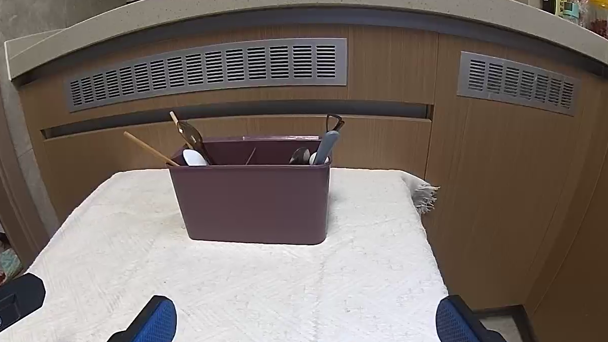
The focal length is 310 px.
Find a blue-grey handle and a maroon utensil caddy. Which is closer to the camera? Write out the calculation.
Blue-grey handle: pixel (331, 136), depth ≈ 28.6 cm
Maroon utensil caddy: pixel (270, 200), depth ≈ 33.6 cm
Depths: 28.6 < 33.6
Answer: blue-grey handle
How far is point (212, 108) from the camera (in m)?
0.522
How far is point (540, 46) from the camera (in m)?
0.387
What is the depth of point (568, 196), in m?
0.531
